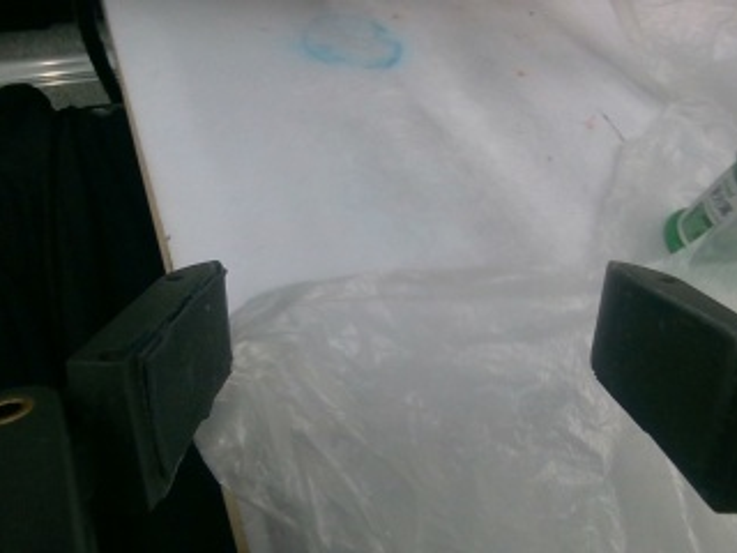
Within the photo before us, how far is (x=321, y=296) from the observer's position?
0.165 metres

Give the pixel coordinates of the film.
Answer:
(436,390)

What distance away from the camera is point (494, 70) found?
249mm

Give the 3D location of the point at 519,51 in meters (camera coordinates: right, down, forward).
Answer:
(0.080, -0.119, 0.262)

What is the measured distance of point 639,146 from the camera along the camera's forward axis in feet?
0.761

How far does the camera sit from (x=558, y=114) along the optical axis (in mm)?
237

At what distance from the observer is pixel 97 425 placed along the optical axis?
6.3cm

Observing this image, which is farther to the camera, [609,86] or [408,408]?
[609,86]

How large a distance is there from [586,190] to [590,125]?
4.5 cm

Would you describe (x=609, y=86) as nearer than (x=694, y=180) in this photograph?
No

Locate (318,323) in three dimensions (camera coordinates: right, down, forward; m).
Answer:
(-0.016, 0.015, 0.159)

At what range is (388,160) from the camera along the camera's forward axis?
0.668ft

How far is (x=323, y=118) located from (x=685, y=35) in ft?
0.798

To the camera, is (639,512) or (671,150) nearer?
(639,512)

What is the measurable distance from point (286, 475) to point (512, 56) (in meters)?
0.231

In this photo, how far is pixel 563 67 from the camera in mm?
260

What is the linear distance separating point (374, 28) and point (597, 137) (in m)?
0.123

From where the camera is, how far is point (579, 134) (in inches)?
9.09
